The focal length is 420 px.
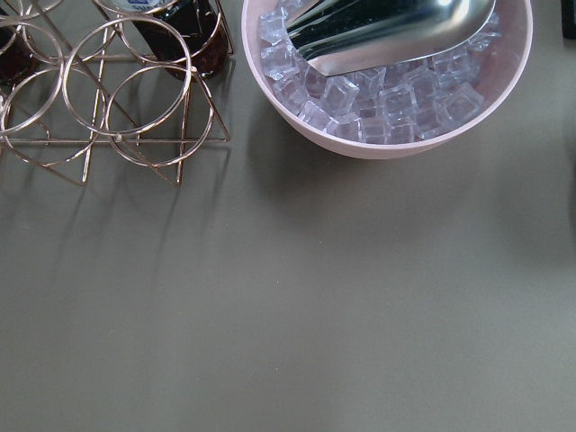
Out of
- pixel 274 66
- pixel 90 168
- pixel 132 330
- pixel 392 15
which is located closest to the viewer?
pixel 392 15

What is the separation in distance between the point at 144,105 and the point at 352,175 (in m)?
0.210

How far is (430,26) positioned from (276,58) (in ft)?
0.372

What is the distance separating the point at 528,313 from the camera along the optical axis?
0.337m

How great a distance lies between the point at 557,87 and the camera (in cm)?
37.7

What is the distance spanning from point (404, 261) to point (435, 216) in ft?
0.157

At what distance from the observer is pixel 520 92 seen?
378 millimetres

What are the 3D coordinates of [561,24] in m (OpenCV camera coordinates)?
(0.256, -0.179, 0.390)

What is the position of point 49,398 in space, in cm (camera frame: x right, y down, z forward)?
(-20.2, 15.5, 34.9)

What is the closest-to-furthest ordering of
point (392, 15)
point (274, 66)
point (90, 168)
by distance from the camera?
1. point (392, 15)
2. point (274, 66)
3. point (90, 168)

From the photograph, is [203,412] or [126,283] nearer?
[203,412]

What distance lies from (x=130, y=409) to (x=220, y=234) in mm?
161

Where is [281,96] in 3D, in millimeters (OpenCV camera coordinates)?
(-6, -91, 321)

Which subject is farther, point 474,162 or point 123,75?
point 123,75

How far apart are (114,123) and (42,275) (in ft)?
0.506

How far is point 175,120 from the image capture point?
0.396 metres

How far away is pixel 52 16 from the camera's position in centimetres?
43.0

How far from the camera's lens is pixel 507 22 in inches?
12.10

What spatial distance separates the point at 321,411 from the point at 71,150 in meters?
0.327

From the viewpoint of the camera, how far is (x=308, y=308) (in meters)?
0.349

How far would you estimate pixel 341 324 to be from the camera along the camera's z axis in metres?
0.344

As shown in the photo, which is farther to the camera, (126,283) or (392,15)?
(126,283)

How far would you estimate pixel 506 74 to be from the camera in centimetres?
29.5
